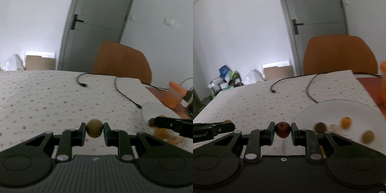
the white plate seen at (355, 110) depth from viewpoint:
8.6 inches
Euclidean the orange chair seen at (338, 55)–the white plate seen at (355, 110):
19.4 inches
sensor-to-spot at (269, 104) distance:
13.7 inches
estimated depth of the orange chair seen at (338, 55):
23.4 inches
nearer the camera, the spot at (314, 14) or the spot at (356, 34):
The spot at (356, 34)
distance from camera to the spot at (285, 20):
50.7 inches
